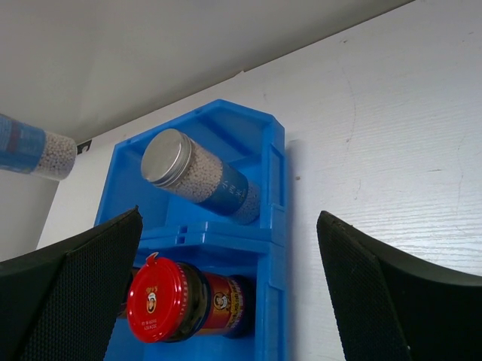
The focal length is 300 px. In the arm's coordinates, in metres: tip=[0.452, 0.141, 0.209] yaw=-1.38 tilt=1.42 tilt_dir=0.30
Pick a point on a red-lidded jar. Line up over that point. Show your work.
Red-lidded jar: at (176, 302)
Going straight down, the gripper lands at: (349, 279)
Error right in the image ~ -0.092 m
Error up in the image ~ -0.029 m
Image right, in the arm's axes = (cos(yaw), sin(yaw)) = (cos(-1.38), sin(-1.38)) = (0.190, -0.982)
Image up, in the arm's axes = (-sin(yaw), cos(yaw)) = (0.982, 0.190)
Move = error right * image right + error up * image up = -0.092 * (0.190, -0.982) + (-0.029) * (0.982, 0.190) = (-0.046, 0.085) m
New position = tip + move = (0.452, 0.141) + (-0.046, 0.085) = (0.406, 0.226) m
Distance to move = sqrt((-0.046)**2 + 0.085**2) = 0.097 m
Lined up before moving (within 0.02 m)? 0.097 >= 0.02, so no
